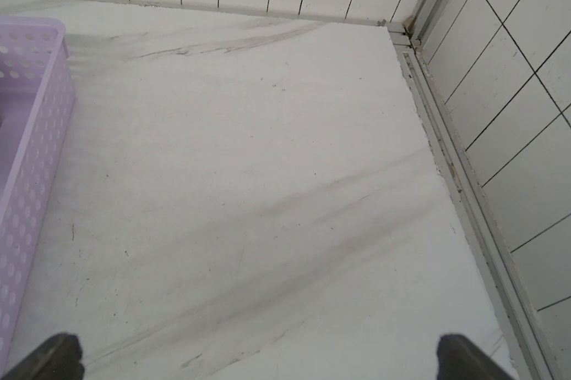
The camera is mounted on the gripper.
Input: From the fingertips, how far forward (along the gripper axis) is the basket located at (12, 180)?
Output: 16.1 cm
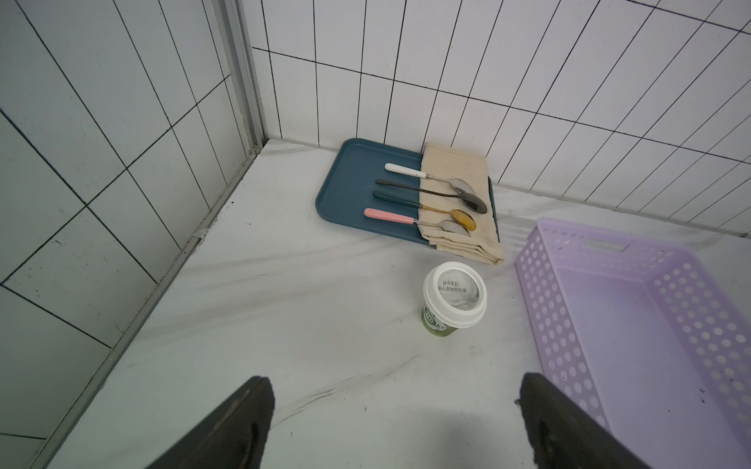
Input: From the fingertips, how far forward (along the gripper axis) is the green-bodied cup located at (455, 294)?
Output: 17.9 cm
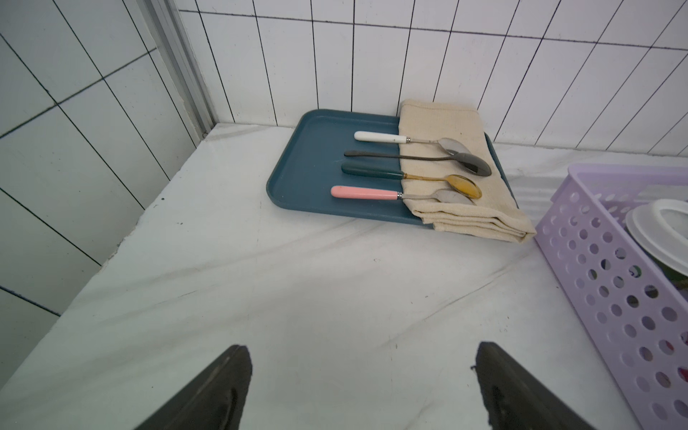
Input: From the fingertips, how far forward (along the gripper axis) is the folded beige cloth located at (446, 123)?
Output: 34.5 cm
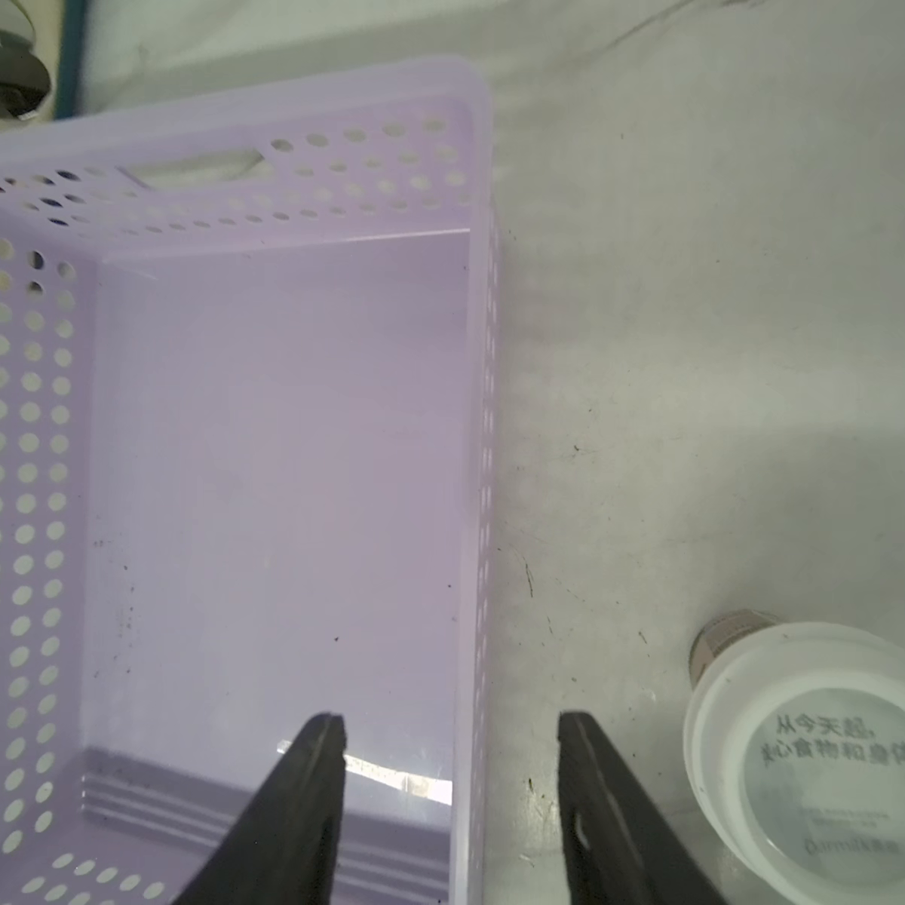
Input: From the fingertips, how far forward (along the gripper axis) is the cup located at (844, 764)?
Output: 2.7 cm
